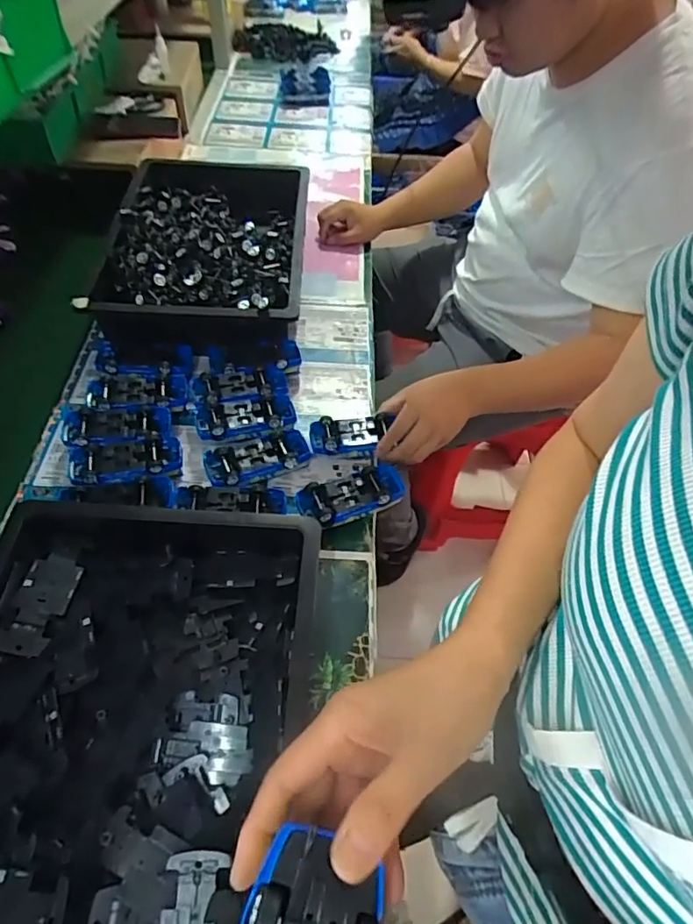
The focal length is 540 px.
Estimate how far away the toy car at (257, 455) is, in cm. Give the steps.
Opposite edges: (205, 473), (310, 449)
Real size ≈ 13.8 cm
Size in pixels = sqrt((310 - 205)^2 + (473 - 449)^2) = 108 px
Depth = focal length * real size / size in pixels = 540 * 13.8 / 108 = 69.0 cm
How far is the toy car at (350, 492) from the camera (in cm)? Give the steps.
Opposite edges: (299, 513), (403, 478)
Real size ≈ 13.4 cm
Size in pixels = sqrt((403 - 299)^2 + (513 - 478)^2) = 110 px
Depth = focal length * real size / size in pixels = 540 * 13.4 / 110 = 65.8 cm
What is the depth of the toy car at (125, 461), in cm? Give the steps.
Opposite edges: (68, 467), (182, 456)
Real size ≈ 14.3 cm
Size in pixels = sqrt((182 - 68)^2 + (467 - 456)^2) = 115 px
Depth = focal length * real size / size in pixels = 540 * 14.3 / 115 = 67.1 cm
